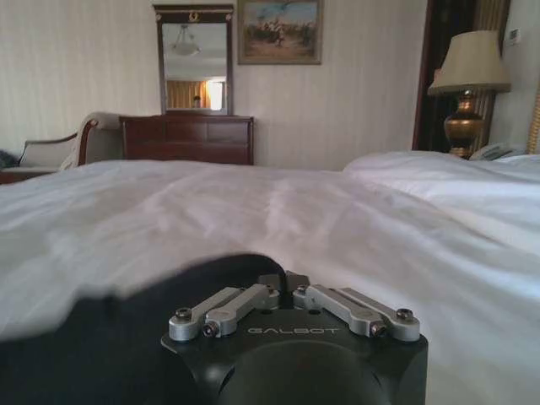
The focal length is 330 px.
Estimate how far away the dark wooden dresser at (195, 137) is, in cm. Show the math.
Actual span ≈ 111.8 cm
Edges: (124, 134), (252, 140)
Apparent span = √((252 - 124)² + (140 - 134)²) = 128 px
Depth = focal length × actual span / apparent span = 330 × 111.8 / 128 = 288.2 cm
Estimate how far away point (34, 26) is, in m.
3.111
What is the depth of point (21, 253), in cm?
40.1
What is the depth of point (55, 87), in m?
3.232
